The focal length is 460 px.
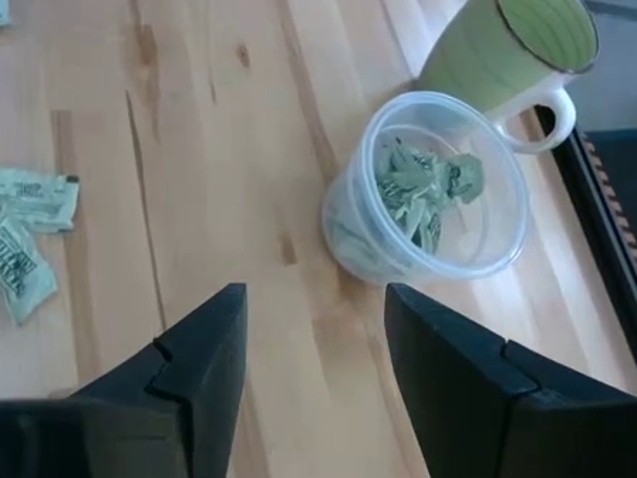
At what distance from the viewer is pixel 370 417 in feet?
0.921

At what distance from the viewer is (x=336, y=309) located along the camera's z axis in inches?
11.52

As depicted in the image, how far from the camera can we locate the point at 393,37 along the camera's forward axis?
39.2 cm

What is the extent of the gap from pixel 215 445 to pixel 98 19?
0.977 ft

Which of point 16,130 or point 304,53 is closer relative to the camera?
point 16,130

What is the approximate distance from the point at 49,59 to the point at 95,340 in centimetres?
16.9

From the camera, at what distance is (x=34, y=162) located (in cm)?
24.1

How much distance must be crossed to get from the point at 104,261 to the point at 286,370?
0.389 ft

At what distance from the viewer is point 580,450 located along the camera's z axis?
0.054 meters

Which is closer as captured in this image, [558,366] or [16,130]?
[558,366]

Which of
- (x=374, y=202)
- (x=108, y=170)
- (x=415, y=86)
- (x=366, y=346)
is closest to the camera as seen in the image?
(x=374, y=202)

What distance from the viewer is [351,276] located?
0.304 meters

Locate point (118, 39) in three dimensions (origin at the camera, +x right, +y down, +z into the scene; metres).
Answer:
(-0.128, -0.128, 0.285)

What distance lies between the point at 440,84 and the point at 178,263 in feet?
0.744

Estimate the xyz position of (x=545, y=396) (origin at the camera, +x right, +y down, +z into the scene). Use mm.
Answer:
(30, 21, 64)

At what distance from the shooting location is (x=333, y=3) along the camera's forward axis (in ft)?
1.231

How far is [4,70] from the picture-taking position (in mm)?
248

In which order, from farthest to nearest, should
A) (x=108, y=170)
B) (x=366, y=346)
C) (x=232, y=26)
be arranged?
(x=232, y=26)
(x=366, y=346)
(x=108, y=170)

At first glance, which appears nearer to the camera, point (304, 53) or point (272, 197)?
point (272, 197)

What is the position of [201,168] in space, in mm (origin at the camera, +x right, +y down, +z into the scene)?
(-73, -44, 283)

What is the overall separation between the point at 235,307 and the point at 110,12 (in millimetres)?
281

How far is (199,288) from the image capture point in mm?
260

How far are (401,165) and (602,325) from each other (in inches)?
9.35
